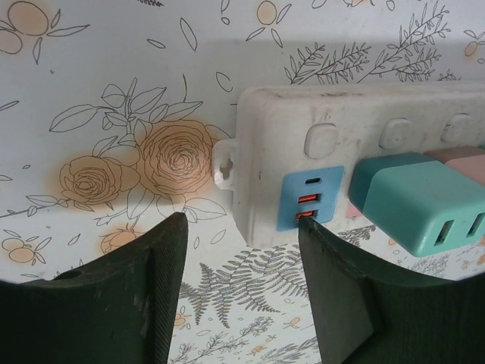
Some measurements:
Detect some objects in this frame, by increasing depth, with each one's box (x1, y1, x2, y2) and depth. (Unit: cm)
- teal plug adapter: [349, 153, 485, 257]; 11.0 cm
- white power strip: [213, 81, 485, 249]; 12.0 cm

